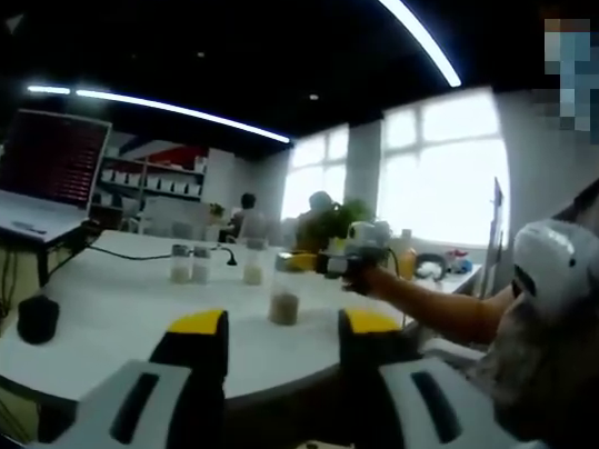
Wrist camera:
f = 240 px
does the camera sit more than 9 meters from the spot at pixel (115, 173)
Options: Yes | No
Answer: No
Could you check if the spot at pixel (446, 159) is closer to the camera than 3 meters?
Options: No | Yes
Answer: Yes
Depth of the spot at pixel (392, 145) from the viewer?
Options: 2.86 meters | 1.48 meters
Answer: 2.86 meters
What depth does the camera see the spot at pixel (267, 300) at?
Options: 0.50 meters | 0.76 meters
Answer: 0.50 meters
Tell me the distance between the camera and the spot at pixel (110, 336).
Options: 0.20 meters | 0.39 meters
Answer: 0.20 meters
